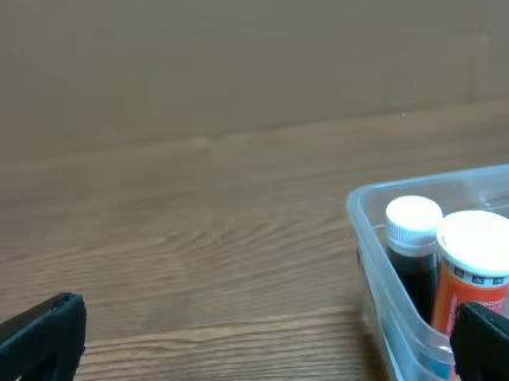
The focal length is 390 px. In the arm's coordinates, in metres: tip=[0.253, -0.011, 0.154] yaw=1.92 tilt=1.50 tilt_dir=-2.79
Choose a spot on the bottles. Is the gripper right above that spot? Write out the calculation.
Bottles: pixel (483, 268)
Going straight down, the gripper lands: below the image
Error right in the image ~ 0.075 m
Error up in the image ~ 0.037 m
Image right, in the arm's axes = (cos(yaw), sin(yaw)) = (cos(1.92), sin(1.92)) = (-0.342, 0.940)
Image up, in the arm's axes = (-sin(yaw), cos(yaw)) = (-0.940, -0.342)
Move = error right * image right + error up * image up = 0.075 * (-0.342, 0.940) + 0.037 * (-0.940, -0.342) = (-0.060, 0.058) m
Target = tip + move = (0.253, -0.011) + (-0.060, 0.058) = (0.193, 0.047) m
Distance to move = sqrt((-0.060)**2 + 0.058**2) = 0.083 m
Lined up (within 0.02 m)? 0.083 >= 0.02, so no
